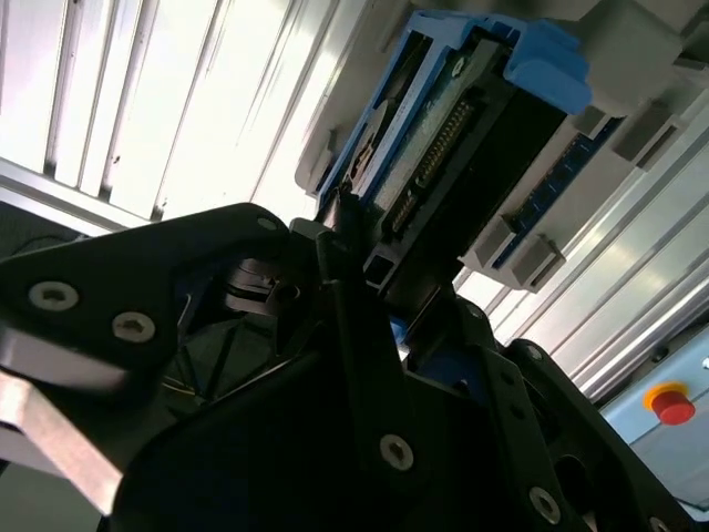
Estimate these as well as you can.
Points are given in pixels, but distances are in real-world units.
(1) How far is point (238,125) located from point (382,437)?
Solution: roughly 27.8 cm
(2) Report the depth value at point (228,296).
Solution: roughly 10.4 cm
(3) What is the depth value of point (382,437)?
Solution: roughly 6.6 cm
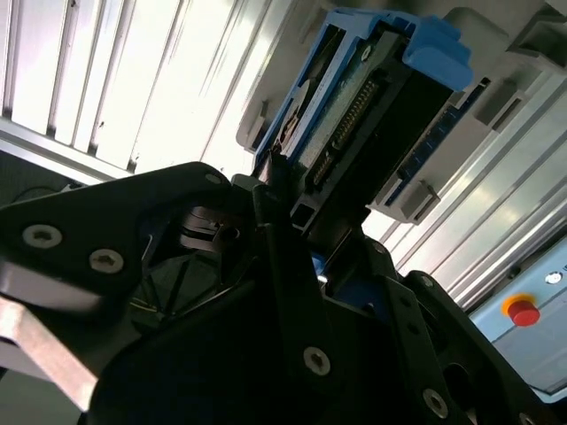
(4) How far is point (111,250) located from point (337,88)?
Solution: roughly 10.2 cm
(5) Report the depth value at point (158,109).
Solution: roughly 32.7 cm
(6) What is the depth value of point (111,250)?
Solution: roughly 7.1 cm
